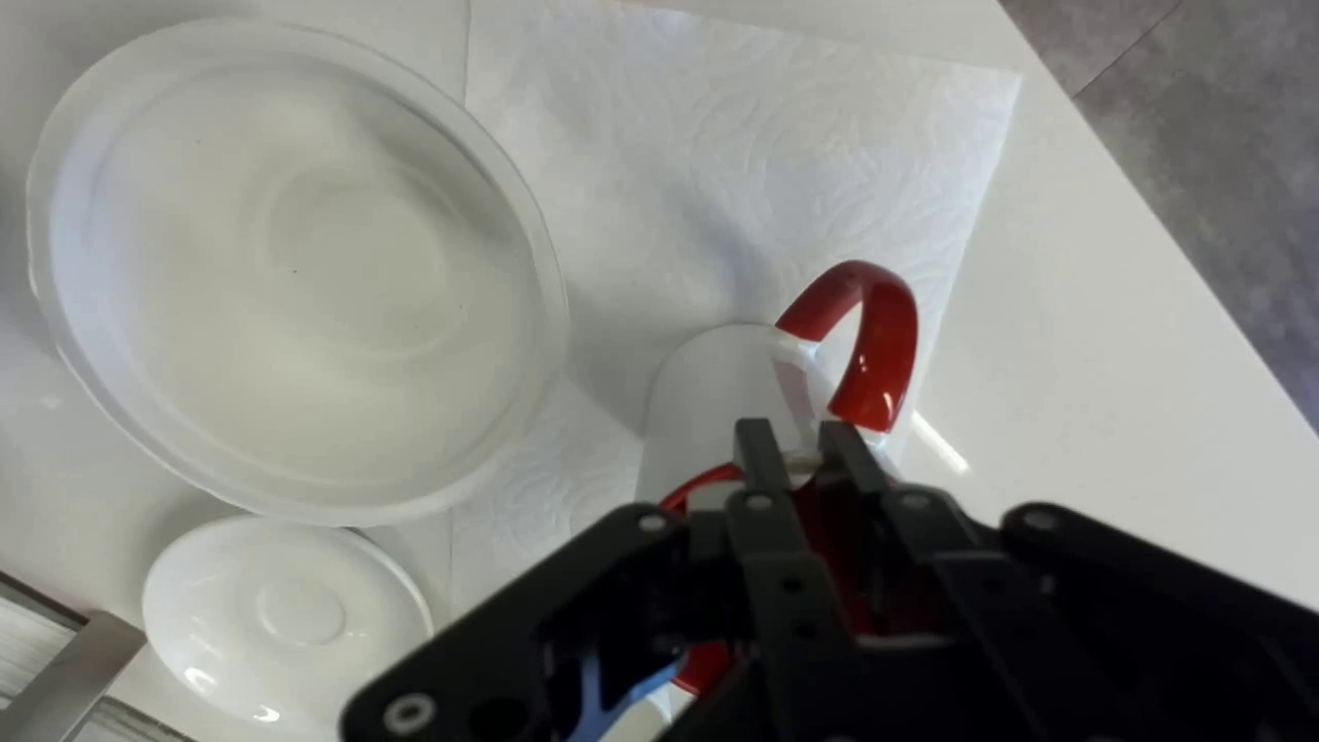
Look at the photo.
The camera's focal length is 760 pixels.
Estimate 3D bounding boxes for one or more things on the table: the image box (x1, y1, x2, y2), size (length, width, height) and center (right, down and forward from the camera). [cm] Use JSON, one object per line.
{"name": "large white bowl", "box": [28, 21, 568, 526], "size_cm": [14.7, 14.5, 5.6], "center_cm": [-10.5, -3.1, 24.6]}

